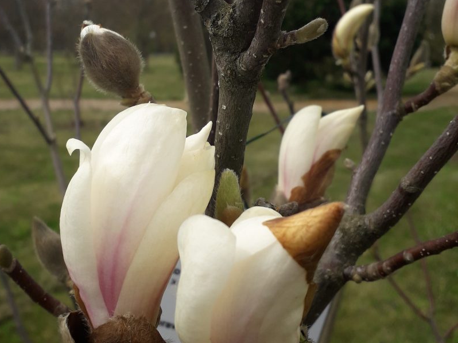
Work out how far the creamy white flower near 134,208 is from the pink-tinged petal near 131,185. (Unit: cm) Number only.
0.7

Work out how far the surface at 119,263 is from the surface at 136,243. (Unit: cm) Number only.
0.8

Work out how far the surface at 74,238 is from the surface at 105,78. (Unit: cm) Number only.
8.3

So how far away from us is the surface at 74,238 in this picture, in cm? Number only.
21.7

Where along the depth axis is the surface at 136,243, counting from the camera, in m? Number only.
0.216

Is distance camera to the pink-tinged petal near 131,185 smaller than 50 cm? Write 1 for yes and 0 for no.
1

